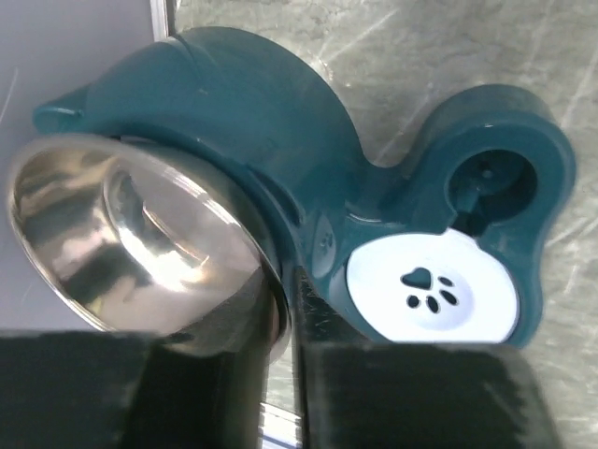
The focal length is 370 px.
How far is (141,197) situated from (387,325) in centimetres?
16.1

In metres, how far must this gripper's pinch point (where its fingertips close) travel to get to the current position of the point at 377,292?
0.09

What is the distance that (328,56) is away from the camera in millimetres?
175

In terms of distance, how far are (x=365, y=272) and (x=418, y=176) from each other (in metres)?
0.08

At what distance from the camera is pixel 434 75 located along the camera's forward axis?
16.5 cm

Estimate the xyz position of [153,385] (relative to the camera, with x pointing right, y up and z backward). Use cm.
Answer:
(-1.2, -1.4, -3.1)

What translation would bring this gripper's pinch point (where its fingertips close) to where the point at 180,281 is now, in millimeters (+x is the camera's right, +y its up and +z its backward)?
(-52, -9, -31)

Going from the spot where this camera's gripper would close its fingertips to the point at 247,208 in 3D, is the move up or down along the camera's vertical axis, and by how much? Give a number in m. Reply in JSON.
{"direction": "up", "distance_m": 0.024}

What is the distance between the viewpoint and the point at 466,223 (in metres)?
0.17

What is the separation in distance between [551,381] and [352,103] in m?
0.22

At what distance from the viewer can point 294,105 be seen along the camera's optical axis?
15.3 cm

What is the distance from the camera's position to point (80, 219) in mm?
160

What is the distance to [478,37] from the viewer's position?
0.15 meters

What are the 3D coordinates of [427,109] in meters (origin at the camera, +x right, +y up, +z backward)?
(0.062, 0.056, -0.174)

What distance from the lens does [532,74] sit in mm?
154

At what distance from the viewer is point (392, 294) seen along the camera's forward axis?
0.720 ft

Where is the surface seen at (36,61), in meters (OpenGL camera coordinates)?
(-0.117, 0.074, -0.163)

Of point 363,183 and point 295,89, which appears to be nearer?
point 295,89

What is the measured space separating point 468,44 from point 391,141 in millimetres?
53

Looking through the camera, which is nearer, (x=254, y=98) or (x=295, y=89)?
(x=254, y=98)

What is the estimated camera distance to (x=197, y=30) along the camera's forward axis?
17.4 centimetres

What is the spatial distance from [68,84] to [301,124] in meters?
0.12

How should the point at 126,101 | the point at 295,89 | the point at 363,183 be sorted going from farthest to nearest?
the point at 363,183, the point at 295,89, the point at 126,101

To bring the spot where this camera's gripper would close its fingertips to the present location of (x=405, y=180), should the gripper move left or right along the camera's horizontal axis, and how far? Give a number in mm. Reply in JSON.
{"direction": "right", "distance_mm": 55}

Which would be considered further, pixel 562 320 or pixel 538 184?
pixel 562 320

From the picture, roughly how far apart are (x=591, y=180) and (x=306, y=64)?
14.5 centimetres

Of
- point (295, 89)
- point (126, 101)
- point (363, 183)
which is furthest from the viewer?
point (363, 183)
